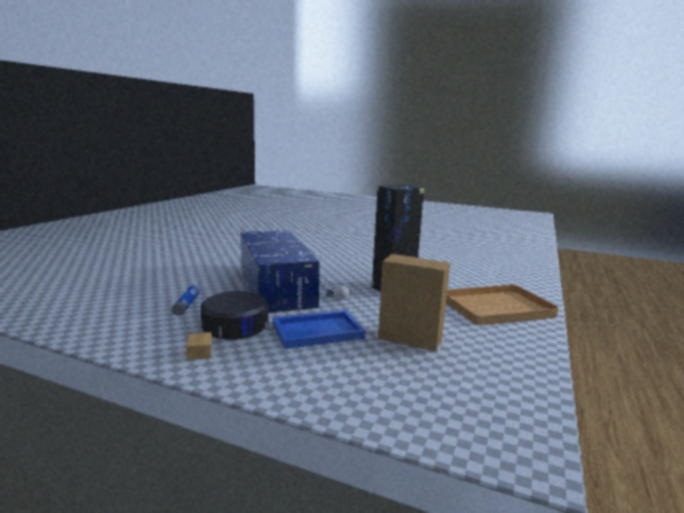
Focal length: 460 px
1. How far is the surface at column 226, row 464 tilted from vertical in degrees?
about 0 deg
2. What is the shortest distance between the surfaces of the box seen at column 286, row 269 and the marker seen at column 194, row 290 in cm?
about 7.4 cm
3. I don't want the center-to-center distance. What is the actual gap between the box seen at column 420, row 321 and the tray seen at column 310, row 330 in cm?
about 1.6 cm
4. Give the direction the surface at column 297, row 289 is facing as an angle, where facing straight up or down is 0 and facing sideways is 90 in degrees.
about 90 deg
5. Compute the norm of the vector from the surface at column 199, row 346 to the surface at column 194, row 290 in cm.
about 18.3 cm
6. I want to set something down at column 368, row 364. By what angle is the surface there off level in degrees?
about 0 deg
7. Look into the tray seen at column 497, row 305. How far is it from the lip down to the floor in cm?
about 1.3 cm
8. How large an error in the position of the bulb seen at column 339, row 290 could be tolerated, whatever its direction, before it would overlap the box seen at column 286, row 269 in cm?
about 1.9 cm
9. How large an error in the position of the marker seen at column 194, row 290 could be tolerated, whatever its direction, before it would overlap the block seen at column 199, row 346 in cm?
about 9.5 cm
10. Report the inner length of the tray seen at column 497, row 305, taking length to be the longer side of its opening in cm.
about 13.7 cm
